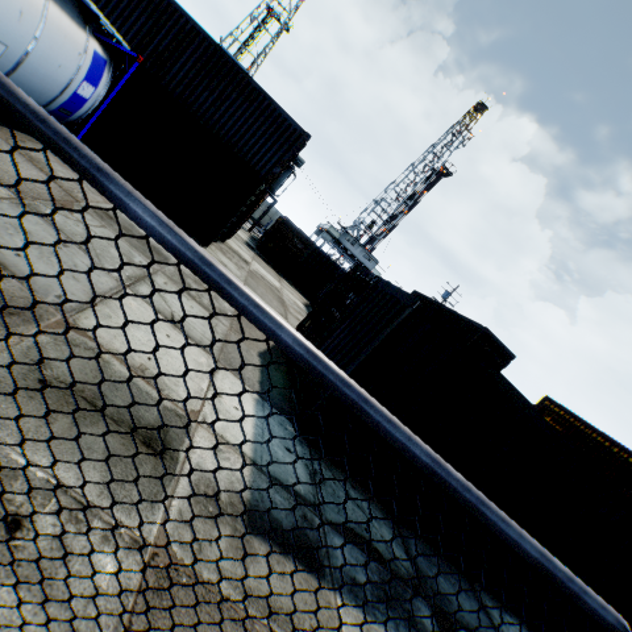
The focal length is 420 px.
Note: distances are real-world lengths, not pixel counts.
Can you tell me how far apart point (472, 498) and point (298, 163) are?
3506 cm

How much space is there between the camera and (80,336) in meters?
4.46

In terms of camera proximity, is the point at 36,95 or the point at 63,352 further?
the point at 36,95

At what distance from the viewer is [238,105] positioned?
1736cm

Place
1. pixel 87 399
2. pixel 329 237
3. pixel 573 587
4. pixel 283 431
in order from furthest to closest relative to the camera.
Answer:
pixel 329 237
pixel 283 431
pixel 87 399
pixel 573 587

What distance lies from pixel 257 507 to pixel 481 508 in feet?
12.0

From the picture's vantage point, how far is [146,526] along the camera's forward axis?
319 cm

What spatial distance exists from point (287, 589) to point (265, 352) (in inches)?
238

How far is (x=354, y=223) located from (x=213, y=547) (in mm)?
66844

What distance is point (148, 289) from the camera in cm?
713

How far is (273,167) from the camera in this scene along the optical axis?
713 inches

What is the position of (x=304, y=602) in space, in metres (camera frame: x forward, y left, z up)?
(3.94, 0.12, -2.63)

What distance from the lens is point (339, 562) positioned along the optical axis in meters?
4.95

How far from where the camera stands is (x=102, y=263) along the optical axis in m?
6.45

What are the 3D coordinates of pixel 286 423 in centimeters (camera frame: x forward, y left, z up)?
(714, 53, -180)

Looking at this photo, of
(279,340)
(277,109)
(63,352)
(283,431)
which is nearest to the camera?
(279,340)

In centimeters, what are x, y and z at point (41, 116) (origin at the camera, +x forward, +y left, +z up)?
(97, 67, 49)

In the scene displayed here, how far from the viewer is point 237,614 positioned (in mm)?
3227

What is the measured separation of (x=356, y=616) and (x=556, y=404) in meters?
27.7

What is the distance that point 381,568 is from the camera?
18.6 feet

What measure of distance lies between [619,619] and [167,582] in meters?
2.65

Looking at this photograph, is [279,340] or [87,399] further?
[87,399]

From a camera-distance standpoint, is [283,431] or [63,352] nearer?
[63,352]
